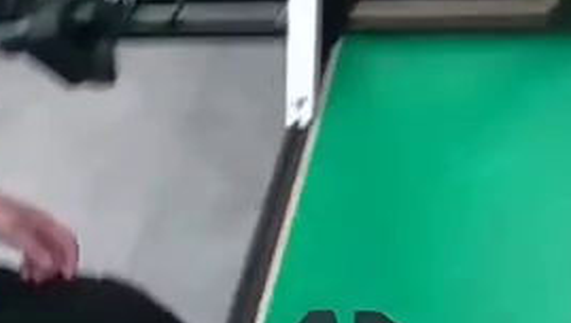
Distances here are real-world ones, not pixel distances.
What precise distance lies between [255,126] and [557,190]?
1.290m

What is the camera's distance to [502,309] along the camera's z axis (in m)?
0.439

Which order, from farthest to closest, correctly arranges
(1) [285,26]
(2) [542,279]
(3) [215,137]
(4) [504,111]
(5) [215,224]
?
(3) [215,137] > (5) [215,224] > (1) [285,26] > (4) [504,111] > (2) [542,279]

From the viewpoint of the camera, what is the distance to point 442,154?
21.07 inches

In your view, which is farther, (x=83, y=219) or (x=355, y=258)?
(x=83, y=219)

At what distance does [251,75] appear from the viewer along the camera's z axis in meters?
1.884

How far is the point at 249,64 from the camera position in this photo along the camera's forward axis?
1920 mm

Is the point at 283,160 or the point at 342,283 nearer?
the point at 342,283

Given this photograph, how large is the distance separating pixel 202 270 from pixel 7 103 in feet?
3.167

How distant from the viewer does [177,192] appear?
1658 mm

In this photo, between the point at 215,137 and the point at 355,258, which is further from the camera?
the point at 215,137

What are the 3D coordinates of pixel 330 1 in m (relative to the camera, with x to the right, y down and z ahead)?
(0.039, -0.140, 0.622)

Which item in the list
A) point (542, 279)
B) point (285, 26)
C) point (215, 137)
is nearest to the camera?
point (542, 279)

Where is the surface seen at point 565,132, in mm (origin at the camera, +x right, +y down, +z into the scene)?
(212, -21, 524)

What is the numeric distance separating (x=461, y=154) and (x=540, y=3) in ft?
0.551

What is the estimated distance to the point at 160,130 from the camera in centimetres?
183.0

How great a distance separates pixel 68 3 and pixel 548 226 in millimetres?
419

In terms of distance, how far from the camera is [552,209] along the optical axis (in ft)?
1.581

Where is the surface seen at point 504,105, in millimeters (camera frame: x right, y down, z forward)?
(174, -44, 555)

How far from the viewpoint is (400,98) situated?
1.917ft

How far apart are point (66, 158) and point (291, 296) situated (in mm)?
1483

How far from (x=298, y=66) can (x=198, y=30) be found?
141 millimetres

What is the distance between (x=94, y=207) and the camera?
169.1 centimetres
